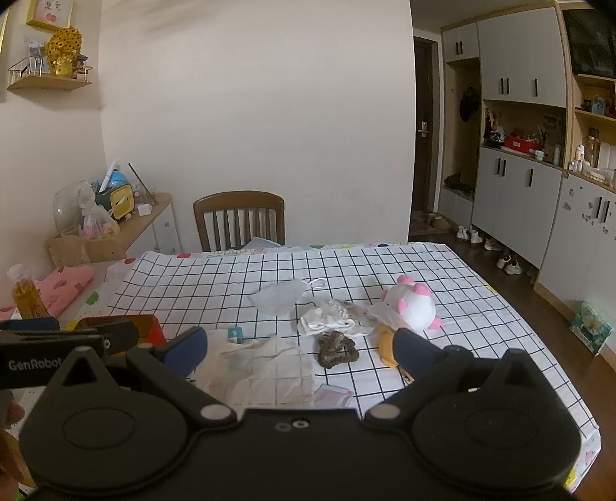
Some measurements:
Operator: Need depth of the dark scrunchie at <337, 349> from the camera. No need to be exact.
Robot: Roughly 17in from the viewpoint.
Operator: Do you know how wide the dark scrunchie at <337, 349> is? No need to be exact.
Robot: Around 3in, I'd say.
